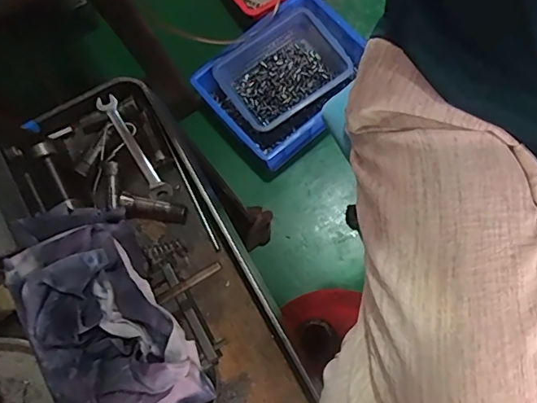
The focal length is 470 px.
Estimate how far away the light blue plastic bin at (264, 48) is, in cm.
126.3
